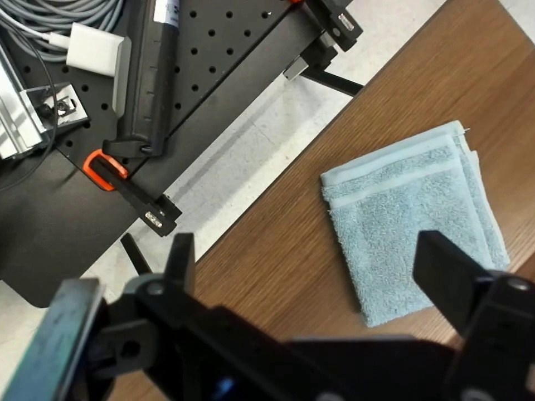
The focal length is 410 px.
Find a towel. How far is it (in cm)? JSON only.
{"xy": [400, 234], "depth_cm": 45.8}
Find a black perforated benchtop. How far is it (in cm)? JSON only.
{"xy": [239, 73], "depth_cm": 42.8}
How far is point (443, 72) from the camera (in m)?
0.457
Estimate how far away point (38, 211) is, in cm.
42.2
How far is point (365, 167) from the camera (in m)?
0.446
